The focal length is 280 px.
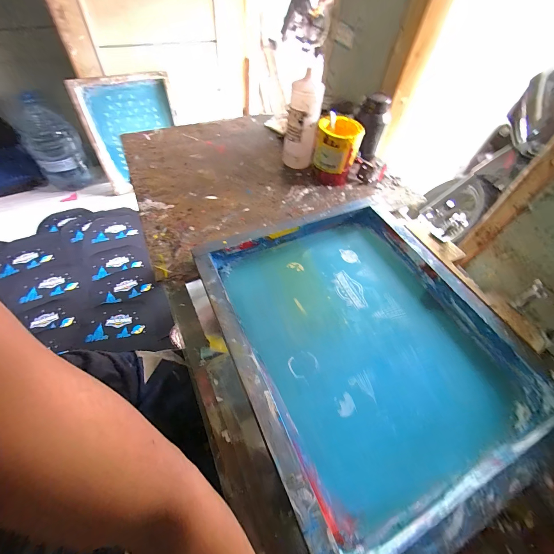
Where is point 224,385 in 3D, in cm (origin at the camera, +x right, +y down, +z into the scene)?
(-8.3, 17.1, 44.0)

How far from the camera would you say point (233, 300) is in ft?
1.788

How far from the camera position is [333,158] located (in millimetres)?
711

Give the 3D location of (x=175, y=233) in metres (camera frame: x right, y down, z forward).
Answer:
(-0.227, -0.097, 0.626)

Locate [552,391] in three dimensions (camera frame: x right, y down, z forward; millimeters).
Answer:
(433, 180, 438)

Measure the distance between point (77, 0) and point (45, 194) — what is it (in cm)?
91.5

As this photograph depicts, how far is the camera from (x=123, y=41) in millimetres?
1285

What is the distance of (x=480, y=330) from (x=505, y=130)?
1105mm

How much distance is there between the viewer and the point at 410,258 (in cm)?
60.9

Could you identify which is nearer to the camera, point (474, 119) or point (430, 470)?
point (430, 470)

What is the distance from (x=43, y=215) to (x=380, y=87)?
5.689 ft

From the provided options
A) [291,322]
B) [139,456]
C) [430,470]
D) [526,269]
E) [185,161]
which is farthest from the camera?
[185,161]

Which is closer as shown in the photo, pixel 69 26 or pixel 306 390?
pixel 306 390

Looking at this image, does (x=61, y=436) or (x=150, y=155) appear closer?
(x=61, y=436)

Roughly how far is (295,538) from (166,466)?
246 mm

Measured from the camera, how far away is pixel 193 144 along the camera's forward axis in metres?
0.851

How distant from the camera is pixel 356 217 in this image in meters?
0.661

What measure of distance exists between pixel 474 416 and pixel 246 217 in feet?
1.909

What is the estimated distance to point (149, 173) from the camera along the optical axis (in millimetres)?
750

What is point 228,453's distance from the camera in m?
0.391

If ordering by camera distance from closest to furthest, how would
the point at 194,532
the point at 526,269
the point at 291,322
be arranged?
1. the point at 194,532
2. the point at 291,322
3. the point at 526,269

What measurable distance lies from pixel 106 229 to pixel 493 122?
190.5 cm

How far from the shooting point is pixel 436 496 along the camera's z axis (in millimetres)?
369
